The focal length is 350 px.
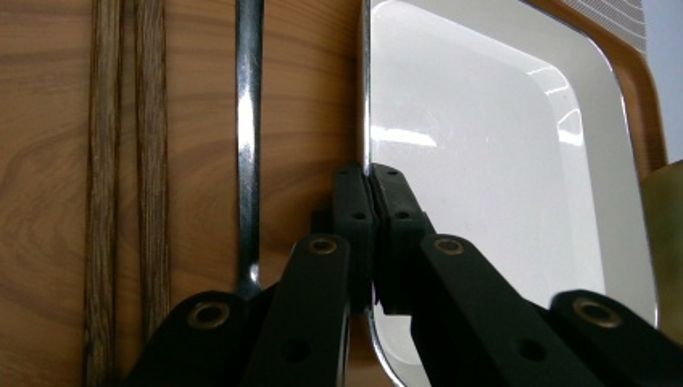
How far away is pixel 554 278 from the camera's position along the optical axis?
151 mm

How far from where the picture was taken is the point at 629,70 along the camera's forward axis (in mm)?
250

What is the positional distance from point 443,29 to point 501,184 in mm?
69

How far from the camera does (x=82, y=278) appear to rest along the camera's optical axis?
0.249 ft

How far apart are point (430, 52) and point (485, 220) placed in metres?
0.069

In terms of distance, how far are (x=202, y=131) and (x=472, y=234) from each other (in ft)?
0.323

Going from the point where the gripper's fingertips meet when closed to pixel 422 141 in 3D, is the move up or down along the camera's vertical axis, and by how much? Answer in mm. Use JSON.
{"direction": "up", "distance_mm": 21}

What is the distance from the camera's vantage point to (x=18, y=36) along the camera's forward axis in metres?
0.075

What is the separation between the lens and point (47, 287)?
7.3 centimetres

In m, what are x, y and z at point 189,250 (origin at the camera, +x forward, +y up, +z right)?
(0.088, -0.014, -0.039)

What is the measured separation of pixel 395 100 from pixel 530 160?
0.268ft

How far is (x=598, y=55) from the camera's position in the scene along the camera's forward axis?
17.4cm

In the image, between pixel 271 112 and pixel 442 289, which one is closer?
pixel 442 289

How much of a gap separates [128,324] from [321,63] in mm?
92

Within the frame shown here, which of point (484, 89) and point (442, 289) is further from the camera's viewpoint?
point (484, 89)

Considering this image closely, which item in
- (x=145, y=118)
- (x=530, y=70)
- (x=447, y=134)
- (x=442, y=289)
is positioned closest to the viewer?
(x=442, y=289)

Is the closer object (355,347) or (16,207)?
(16,207)

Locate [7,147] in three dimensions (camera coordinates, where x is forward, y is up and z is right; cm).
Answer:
(7.2, 1.0, -6.9)

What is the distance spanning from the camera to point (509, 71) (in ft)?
0.540

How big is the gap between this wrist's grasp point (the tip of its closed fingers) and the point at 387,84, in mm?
40

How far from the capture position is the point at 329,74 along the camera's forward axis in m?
0.117

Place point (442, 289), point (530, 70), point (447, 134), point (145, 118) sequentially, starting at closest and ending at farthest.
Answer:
point (442, 289) → point (145, 118) → point (447, 134) → point (530, 70)

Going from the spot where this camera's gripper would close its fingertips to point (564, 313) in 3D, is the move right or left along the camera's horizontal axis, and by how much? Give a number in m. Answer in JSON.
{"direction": "right", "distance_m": 0.028}

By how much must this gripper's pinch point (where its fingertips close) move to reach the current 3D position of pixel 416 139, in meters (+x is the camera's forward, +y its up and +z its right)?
(0.010, 0.021, 0.016)

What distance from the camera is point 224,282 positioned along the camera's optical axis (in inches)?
3.60

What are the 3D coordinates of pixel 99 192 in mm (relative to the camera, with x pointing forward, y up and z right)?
(79, 0, -55)

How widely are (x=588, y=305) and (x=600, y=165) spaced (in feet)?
0.486
